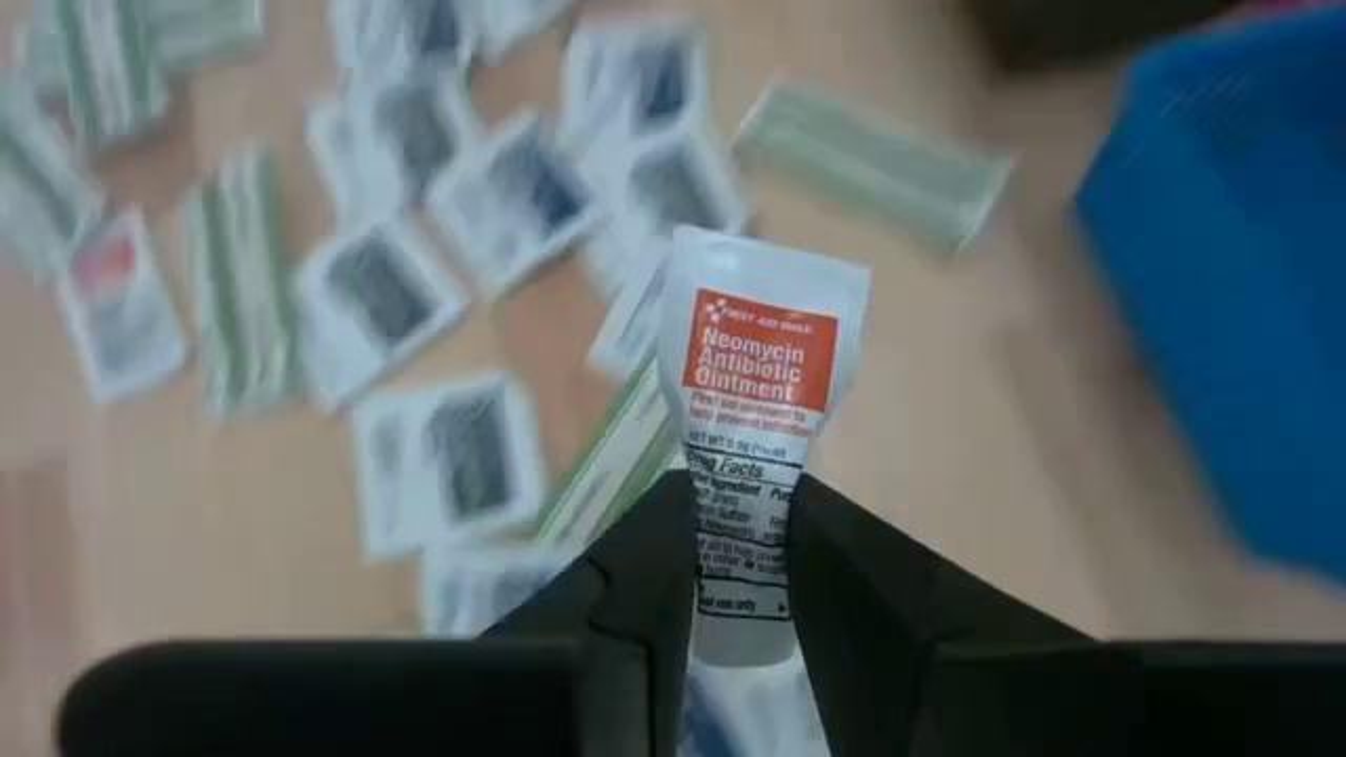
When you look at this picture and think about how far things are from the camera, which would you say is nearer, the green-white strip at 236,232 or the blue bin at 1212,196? The blue bin is closer to the camera.
